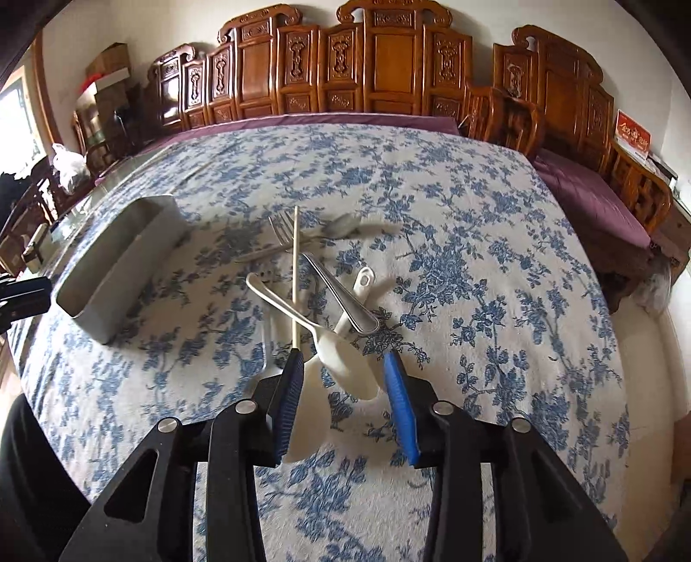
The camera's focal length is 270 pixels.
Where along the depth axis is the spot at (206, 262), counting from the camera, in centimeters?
27

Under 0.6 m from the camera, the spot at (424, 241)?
yes

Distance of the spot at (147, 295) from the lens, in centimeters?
25

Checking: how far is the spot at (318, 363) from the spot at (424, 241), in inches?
7

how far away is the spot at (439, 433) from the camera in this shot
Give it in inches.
3

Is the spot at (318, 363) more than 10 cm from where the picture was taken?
yes

